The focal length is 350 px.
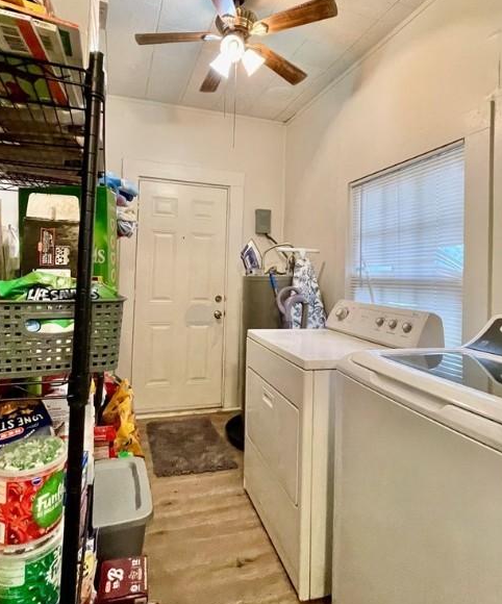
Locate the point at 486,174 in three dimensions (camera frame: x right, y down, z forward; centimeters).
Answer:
(99, -54, 158)

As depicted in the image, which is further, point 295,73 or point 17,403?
point 295,73

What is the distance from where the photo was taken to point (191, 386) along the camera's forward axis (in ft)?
10.6

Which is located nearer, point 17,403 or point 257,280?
point 17,403

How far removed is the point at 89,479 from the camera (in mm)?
964

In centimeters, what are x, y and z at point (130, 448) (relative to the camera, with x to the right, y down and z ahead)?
(-55, 67, 155)

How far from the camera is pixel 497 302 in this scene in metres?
1.53

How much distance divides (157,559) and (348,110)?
2878mm

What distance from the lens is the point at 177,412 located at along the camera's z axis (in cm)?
316

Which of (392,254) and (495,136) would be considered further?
(392,254)

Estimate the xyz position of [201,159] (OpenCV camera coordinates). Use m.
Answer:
(-0.46, -1.29, 3.19)

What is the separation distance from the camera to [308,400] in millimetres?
1347

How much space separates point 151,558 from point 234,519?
46cm

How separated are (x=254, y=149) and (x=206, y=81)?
1.16 metres

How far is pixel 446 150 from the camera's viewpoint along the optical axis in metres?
1.81

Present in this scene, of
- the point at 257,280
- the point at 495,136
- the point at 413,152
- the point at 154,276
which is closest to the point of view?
the point at 495,136

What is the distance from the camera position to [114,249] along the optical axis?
3.37ft

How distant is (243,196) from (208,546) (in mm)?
2748

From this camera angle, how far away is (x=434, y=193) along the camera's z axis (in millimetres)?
1884

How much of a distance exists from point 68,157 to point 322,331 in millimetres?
1633

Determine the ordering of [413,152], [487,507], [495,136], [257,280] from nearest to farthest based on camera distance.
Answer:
[487,507], [495,136], [413,152], [257,280]

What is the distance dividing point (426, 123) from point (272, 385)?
1.54 meters

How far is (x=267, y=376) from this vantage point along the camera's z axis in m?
1.70
